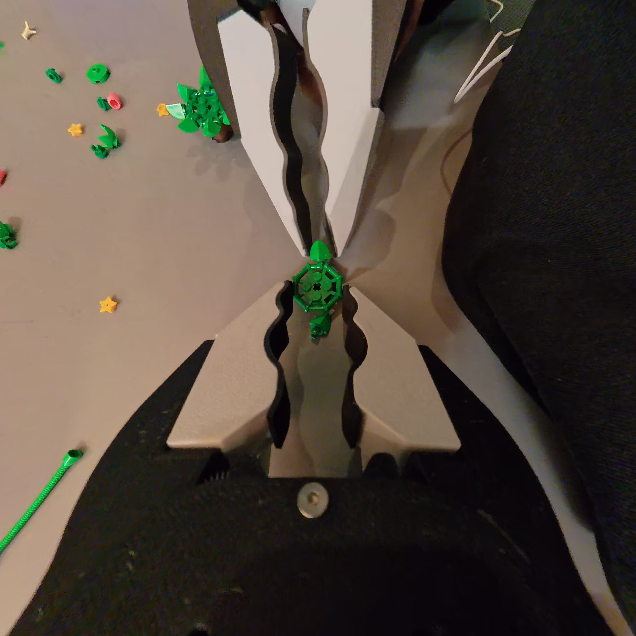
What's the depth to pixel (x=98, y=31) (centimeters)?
Approximately 21.8 centimeters

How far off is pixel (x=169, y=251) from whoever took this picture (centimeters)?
Approximately 16.9 centimeters

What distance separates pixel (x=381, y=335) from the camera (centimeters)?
Approximately 9.9 centimeters

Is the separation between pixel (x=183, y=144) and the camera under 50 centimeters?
Yep

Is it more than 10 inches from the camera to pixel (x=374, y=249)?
Nope

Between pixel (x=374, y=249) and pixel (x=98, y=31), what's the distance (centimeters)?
Approximately 29.2 centimeters

